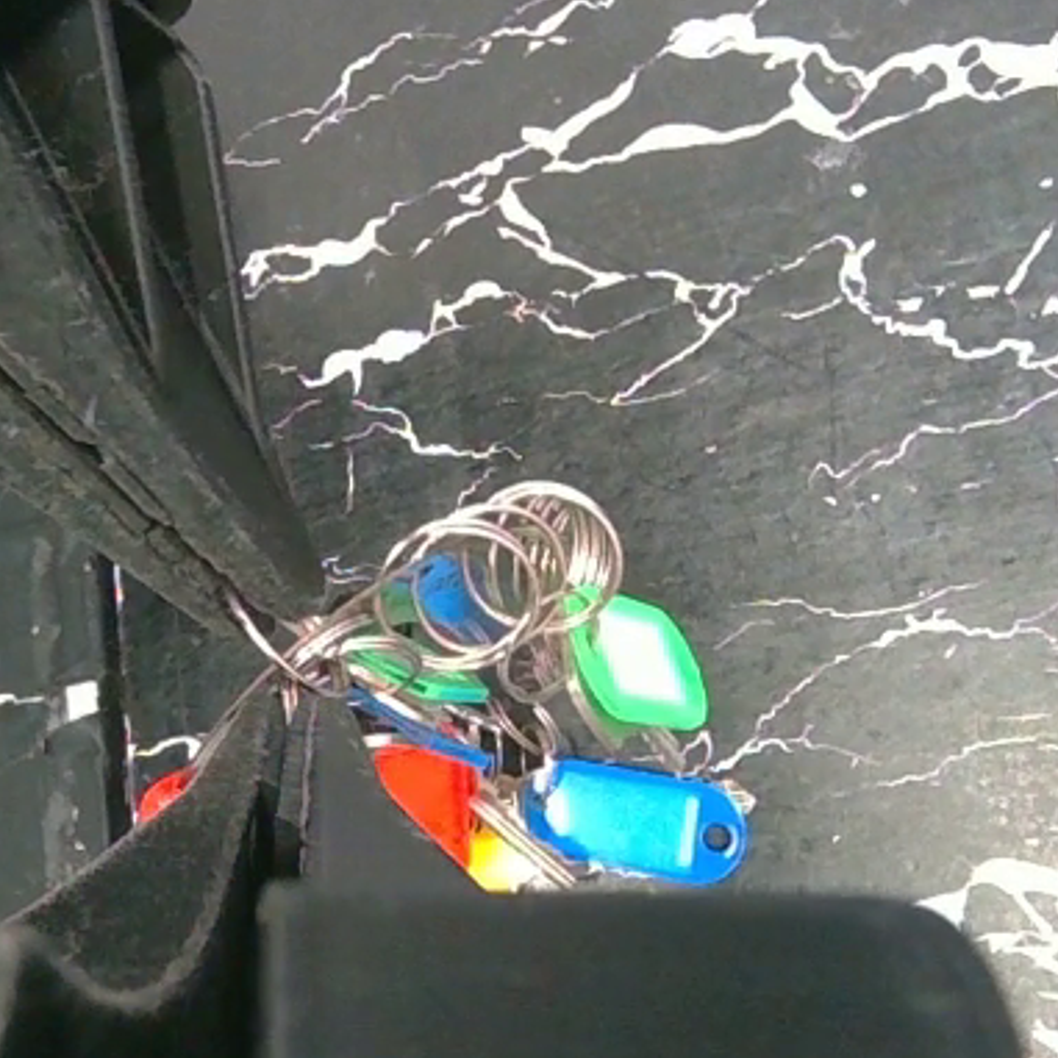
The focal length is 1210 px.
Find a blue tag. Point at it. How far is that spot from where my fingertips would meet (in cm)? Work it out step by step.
Where the fingertips would meet: pixel (290, 722), depth ≈ 14.9 cm
Blue tag: pixel (626, 817), depth ≈ 26.0 cm
Forward = object depth - fingertip depth = 26.0 - 14.9 = 11.1 cm
Right of the fingertips ≈ 6.6 cm
Down from the fingertips ≈ 3.4 cm
Total distance = sqrt(forward^2 + right^2 + down^2) = sqrt(11.1^2 + 6.6^2 + 3.4^2) = 13.4 cm
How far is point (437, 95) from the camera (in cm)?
33.0
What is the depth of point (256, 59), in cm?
35.6
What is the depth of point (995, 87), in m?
0.27
